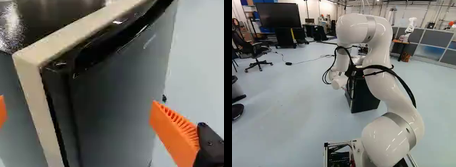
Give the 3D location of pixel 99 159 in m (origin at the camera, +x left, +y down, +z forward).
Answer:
(0.023, 0.132, 0.332)

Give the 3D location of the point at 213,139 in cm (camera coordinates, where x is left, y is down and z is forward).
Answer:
(-6.5, 3.6, 13.6)

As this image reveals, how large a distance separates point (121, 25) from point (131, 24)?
0.025m

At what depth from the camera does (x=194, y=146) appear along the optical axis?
0.441 ft

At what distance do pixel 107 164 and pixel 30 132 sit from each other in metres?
0.159

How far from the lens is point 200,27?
2.376 m

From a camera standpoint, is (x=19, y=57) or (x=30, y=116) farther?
(x=30, y=116)

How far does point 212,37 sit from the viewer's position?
2.134 meters

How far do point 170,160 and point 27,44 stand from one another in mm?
956

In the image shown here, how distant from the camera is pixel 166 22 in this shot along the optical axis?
0.453 meters

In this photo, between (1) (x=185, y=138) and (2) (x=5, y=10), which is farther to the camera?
(2) (x=5, y=10)

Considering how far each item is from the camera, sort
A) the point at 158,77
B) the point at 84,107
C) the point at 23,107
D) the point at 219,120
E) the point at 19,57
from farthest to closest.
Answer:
the point at 219,120
the point at 158,77
the point at 23,107
the point at 84,107
the point at 19,57

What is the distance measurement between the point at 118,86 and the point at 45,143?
0.154 m

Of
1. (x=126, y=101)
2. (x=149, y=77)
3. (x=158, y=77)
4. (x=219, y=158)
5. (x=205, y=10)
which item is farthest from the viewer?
(x=205, y=10)

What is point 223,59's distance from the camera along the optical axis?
174.9 cm

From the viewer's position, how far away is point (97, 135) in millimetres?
294

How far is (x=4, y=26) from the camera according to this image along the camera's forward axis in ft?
0.954

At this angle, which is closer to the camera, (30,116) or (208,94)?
(30,116)

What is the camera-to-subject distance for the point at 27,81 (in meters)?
0.222

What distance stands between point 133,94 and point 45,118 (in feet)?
0.632

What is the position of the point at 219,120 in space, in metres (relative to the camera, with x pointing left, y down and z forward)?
(-0.614, 0.212, 1.202)

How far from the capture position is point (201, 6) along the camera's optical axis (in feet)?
10.038

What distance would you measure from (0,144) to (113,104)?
417 mm
